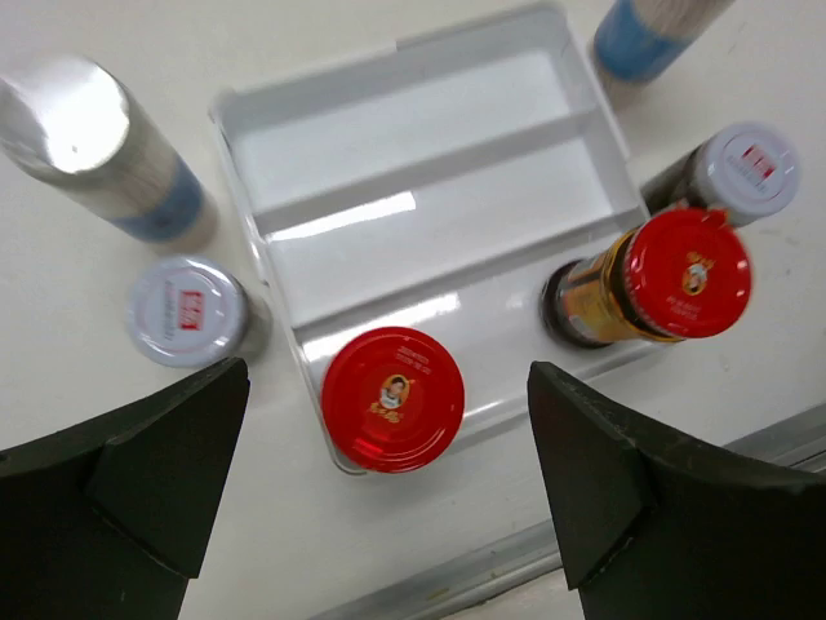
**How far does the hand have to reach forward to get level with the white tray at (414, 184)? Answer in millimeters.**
238 millimeters

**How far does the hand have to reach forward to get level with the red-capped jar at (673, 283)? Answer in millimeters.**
87 millimeters

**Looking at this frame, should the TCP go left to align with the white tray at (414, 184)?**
no

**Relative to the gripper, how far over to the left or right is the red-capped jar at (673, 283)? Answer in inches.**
right by 5.4 inches

